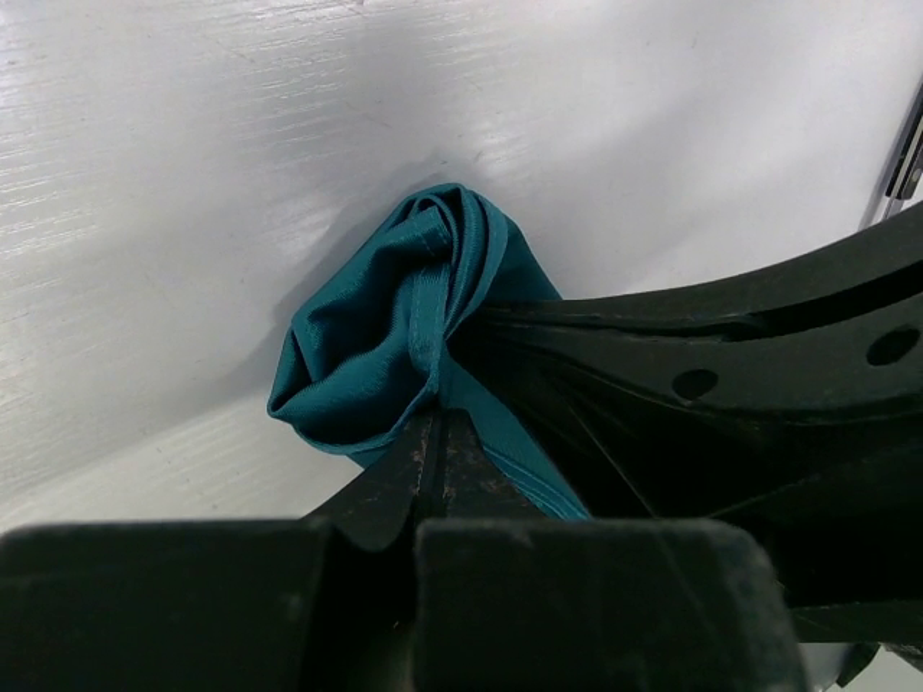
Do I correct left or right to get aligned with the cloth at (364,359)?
left
